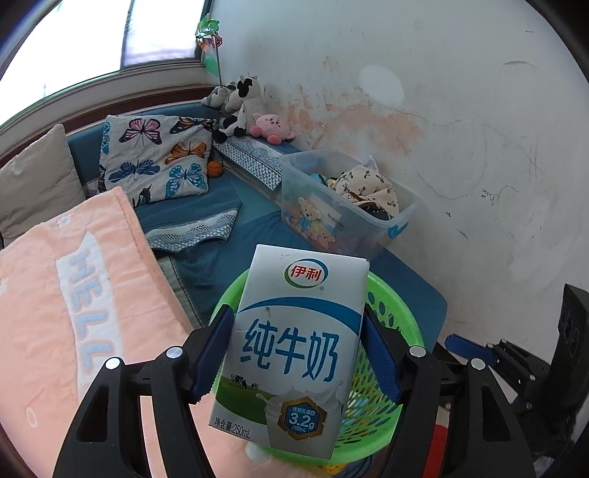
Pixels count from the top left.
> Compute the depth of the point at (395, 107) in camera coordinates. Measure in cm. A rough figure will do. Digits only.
62
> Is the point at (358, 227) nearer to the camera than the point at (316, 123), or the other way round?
point at (358, 227)
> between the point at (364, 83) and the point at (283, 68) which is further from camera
point at (283, 68)
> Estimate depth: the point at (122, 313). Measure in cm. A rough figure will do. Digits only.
20
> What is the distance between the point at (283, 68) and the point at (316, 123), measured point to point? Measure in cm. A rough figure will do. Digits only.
38
